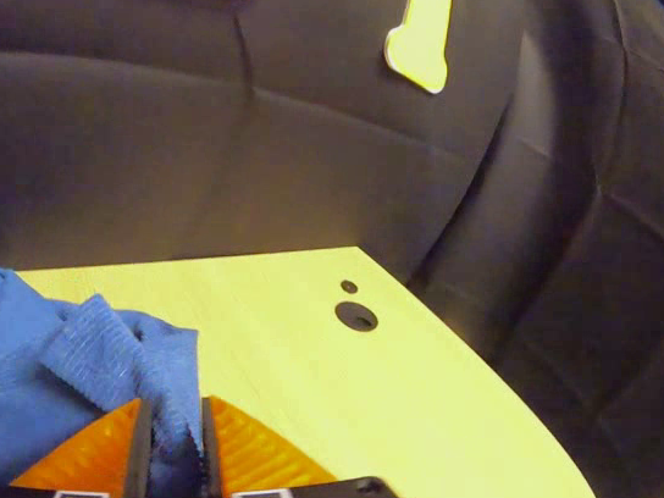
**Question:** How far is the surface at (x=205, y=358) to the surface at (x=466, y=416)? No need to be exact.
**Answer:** About 26 centimetres.

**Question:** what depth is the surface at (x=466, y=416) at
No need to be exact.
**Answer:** Roughly 34 centimetres.

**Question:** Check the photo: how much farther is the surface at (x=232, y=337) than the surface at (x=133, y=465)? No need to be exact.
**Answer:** by 24 centimetres

